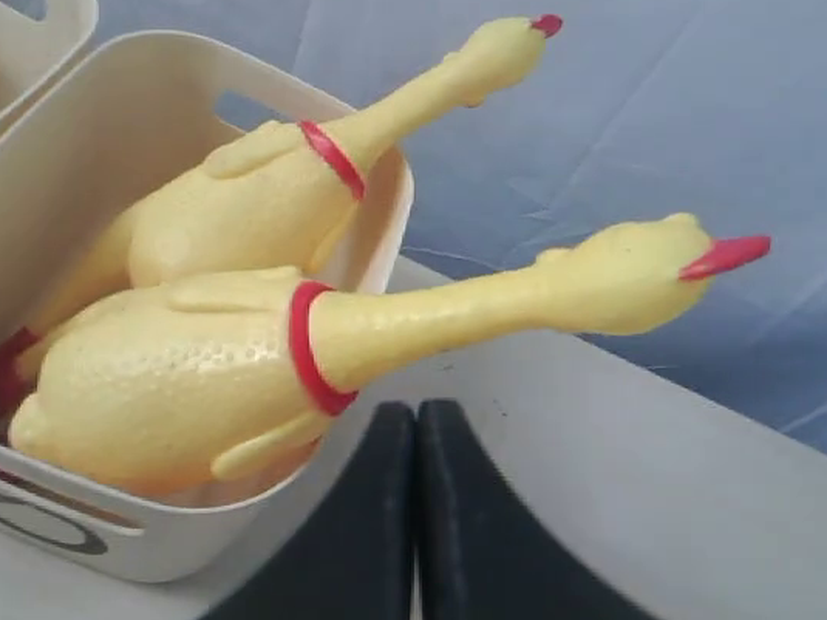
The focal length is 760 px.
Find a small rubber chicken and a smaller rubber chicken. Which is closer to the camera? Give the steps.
Small rubber chicken: pixel (269, 201), depth: about 36.9 cm
Smaller rubber chicken: pixel (197, 379), depth: about 28.2 cm
Depths: 28.2 < 36.9
Answer: smaller rubber chicken
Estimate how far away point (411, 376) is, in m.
0.52
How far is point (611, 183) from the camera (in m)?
0.62
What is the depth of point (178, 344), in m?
0.29
